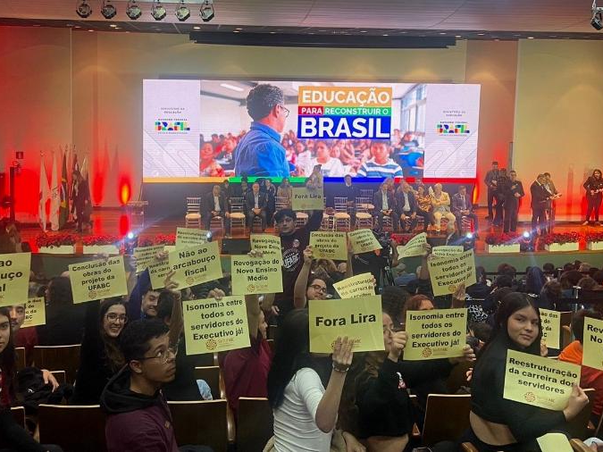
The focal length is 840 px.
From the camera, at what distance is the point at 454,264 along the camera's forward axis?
6.03 metres

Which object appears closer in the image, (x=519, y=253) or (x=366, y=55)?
(x=519, y=253)

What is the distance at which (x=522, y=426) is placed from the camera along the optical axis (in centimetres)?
366

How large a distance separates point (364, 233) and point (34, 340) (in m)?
3.06

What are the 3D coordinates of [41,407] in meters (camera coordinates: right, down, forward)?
(-1.36, 0.95, 4.36)

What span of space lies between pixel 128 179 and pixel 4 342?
48.6 feet

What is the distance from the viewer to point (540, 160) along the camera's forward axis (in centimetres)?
1886

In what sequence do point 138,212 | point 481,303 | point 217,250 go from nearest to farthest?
point 217,250 < point 481,303 < point 138,212

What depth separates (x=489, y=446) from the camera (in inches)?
149

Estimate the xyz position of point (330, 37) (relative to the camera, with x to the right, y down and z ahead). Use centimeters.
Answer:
(58, -384, 1717)

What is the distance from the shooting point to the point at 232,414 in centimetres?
505

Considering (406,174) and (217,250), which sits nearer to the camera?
(217,250)

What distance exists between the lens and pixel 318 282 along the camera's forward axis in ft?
19.7

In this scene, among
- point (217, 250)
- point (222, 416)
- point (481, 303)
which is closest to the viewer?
point (222, 416)

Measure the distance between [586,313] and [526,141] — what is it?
1339 cm

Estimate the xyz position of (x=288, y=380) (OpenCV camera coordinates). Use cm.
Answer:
(-5, 62, 341)

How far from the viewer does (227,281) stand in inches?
303

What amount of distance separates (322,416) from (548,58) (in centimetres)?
1705

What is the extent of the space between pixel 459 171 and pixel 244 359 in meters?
14.6

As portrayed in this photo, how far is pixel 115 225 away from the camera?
54.6 ft

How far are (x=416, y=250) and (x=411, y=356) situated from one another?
3.12 metres

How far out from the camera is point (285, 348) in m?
3.47

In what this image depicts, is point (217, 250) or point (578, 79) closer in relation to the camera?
point (217, 250)
